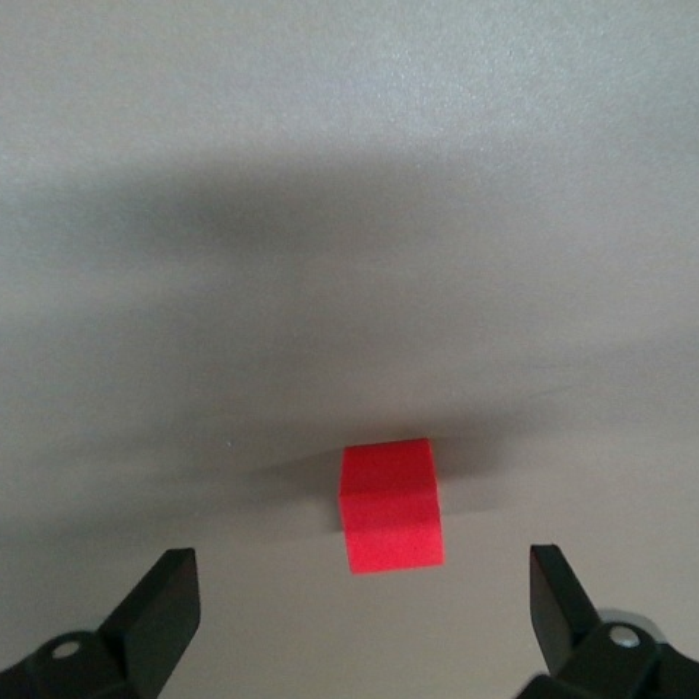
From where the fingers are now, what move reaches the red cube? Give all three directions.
1 cm to the right / 0 cm up / 3 cm forward
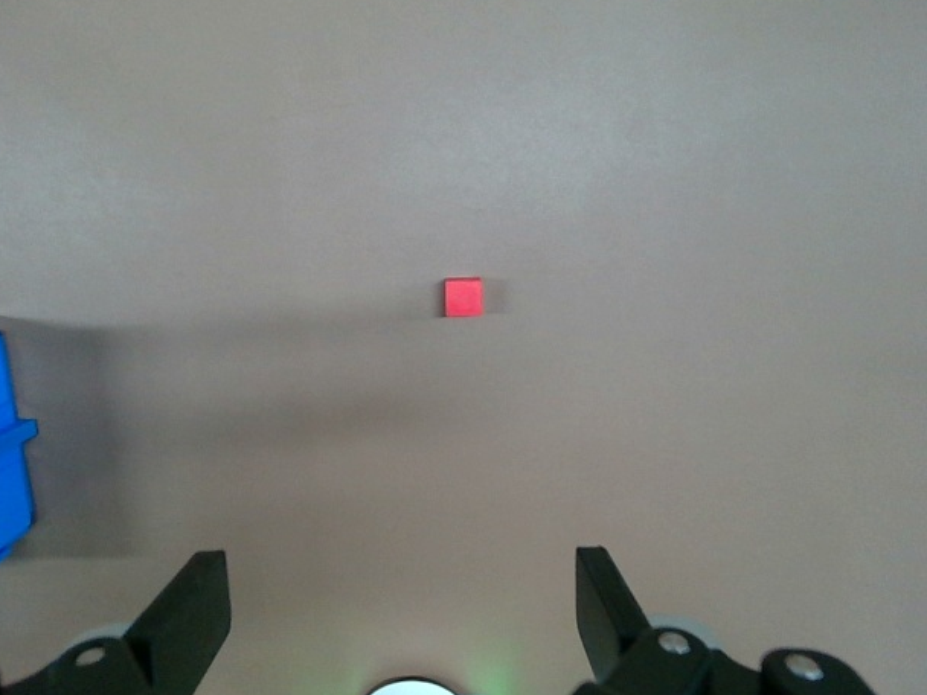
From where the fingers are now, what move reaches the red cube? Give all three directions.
4 cm to the right / 7 cm up / 42 cm forward
